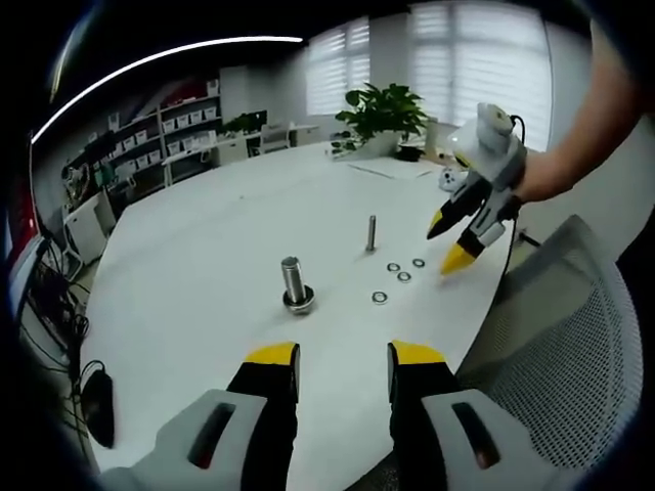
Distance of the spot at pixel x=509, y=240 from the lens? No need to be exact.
14 inches
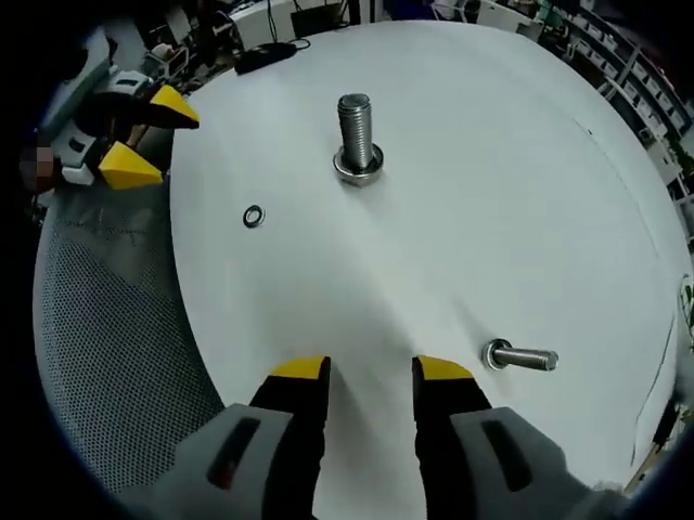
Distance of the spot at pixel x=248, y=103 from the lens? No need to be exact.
9 inches
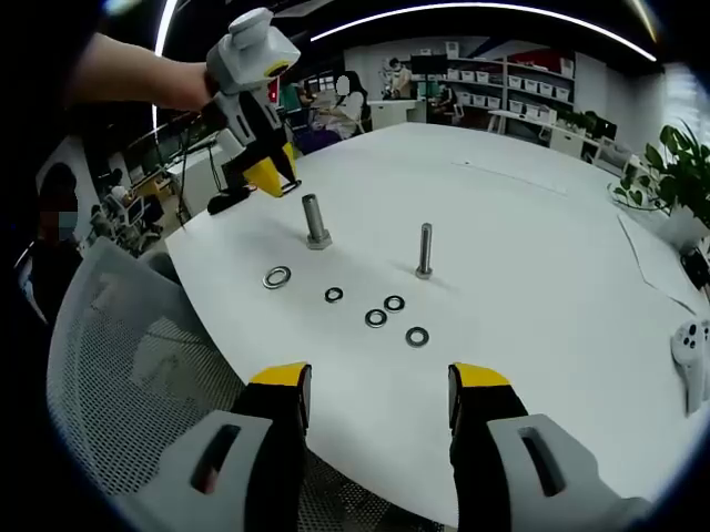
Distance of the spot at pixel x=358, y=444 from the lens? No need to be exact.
5 inches
